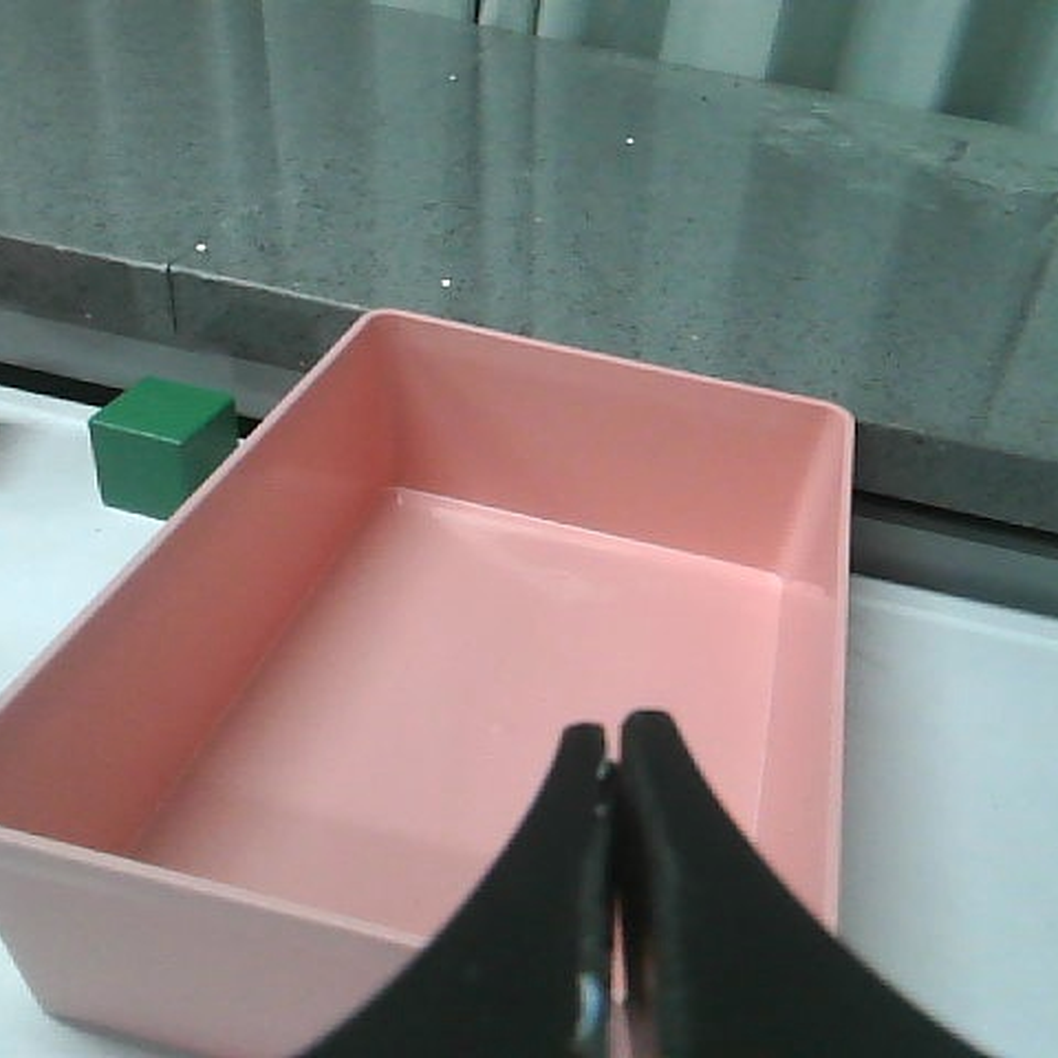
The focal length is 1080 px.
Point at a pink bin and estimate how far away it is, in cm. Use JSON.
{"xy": [488, 538], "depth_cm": 55.4}
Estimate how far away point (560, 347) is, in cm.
52.1
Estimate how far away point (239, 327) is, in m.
0.561
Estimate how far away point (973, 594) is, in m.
0.580
